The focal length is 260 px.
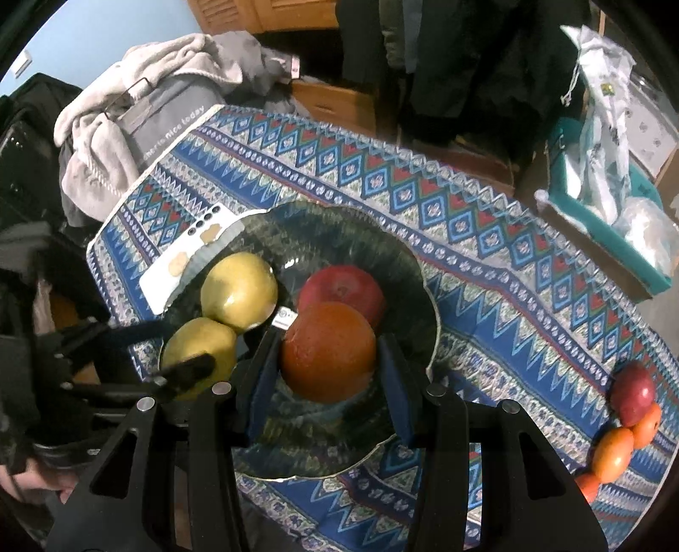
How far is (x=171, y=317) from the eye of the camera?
222 mm

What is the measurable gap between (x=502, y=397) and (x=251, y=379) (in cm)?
20.2

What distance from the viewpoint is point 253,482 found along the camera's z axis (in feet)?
0.56

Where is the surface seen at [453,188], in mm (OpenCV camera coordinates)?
(137, -95, 253)

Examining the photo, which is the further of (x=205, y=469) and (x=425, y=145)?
(x=425, y=145)

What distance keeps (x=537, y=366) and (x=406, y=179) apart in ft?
0.79

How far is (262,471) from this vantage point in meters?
0.15

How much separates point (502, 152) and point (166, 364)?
0.79m

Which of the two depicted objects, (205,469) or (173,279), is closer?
(205,469)

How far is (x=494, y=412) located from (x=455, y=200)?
9.49 inches

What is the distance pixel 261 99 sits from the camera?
652 millimetres

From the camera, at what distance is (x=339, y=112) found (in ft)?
2.29

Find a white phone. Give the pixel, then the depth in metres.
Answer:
[186, 258], 0.291 metres

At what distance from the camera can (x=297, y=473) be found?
0.459ft

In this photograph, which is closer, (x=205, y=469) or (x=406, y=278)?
(x=205, y=469)

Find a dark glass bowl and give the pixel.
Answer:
(408, 271)

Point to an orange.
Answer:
[329,353]

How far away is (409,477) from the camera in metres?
0.15

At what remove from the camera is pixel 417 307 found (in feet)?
0.60

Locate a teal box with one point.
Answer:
[593, 221]

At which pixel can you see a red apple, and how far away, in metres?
(339, 289), 0.187 metres

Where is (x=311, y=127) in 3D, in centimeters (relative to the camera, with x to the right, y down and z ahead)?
(-2.4, -20.5, 32.4)
